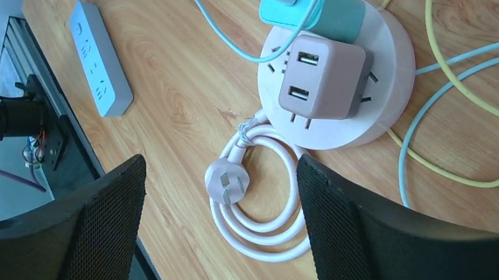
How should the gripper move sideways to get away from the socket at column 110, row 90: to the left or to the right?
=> right
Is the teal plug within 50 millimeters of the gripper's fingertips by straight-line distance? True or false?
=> false
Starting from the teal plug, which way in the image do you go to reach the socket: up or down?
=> down
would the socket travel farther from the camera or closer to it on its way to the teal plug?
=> closer
